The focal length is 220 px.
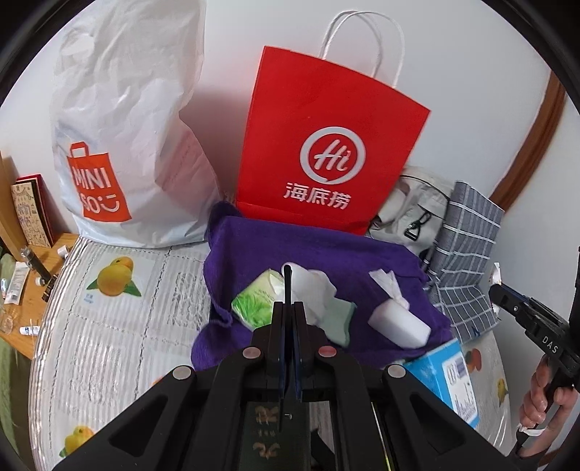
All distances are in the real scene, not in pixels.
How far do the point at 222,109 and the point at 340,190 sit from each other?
22.4cm

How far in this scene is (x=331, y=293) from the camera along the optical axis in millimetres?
249

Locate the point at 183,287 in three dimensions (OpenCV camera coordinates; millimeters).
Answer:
(-132, 47, 262)

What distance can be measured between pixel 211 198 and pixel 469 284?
1.951ft

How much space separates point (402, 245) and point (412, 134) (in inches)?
8.43

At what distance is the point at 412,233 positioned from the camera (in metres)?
0.368

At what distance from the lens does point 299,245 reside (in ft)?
1.126

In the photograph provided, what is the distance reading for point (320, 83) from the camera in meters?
0.192

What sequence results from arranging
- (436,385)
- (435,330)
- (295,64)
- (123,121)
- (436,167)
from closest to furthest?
(123,121) → (295,64) → (436,385) → (435,330) → (436,167)

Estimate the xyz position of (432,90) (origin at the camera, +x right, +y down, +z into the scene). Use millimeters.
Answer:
(270, -298, 261)

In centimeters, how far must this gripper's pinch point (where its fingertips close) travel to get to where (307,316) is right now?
8.8

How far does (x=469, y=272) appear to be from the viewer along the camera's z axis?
15.23 inches

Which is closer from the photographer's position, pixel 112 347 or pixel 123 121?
pixel 123 121

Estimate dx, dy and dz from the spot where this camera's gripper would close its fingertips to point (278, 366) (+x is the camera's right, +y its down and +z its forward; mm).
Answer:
(-2, 3, -64)

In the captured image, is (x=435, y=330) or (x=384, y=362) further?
(x=435, y=330)

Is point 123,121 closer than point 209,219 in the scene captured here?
Yes

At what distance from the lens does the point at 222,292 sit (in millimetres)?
244

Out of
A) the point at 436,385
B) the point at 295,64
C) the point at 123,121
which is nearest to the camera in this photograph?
the point at 123,121

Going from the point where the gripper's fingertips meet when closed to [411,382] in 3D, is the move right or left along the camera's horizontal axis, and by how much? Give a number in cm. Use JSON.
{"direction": "right", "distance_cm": 4.0}

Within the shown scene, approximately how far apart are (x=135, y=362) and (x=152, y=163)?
0.687 feet

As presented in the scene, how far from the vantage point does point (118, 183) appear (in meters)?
0.166

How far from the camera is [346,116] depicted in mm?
223

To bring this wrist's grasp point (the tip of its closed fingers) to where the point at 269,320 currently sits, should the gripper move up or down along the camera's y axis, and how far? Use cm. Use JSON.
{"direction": "down", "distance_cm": 4.3}

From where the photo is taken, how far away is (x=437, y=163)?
1.280ft

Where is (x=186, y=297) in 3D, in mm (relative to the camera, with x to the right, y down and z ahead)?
(-125, 57, 255)

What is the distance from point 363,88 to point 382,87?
0.026 meters

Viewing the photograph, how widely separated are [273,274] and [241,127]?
0.240 m
